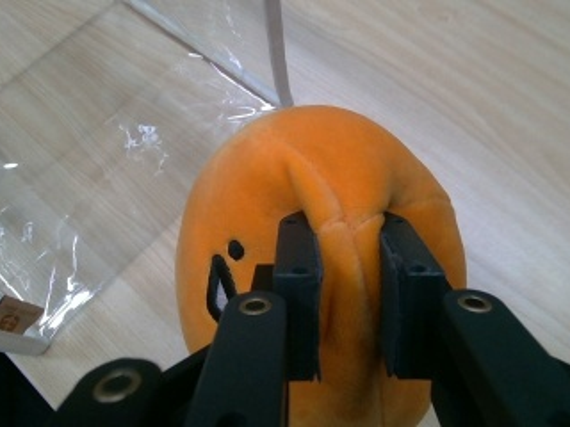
Q: Does the camera see the spot at 179,326 from a shorter distance than the spot at 232,324?
A: No.
Q: The spot at 321,216 is how far from the camera?
A: About 9.1 cm.
Q: Depth of the spot at 289,178 from the viewer?
A: About 10.4 cm.
Q: Need depth of the spot at 59,89 from the camera.
A: About 32.9 cm.
Q: How far from the spot at 59,89 is the spot at 321,216?
A: About 32.4 cm.
Q: How far from the spot at 31,173 is the spot at 179,326?
A: About 16.9 cm.
Q: I wonder if the spot at 31,173 is further away from the camera than the spot at 25,328.
A: Yes.
Q: What's the length of the vector from the spot at 25,328 to the spot at 289,178?
A: About 21.7 cm.
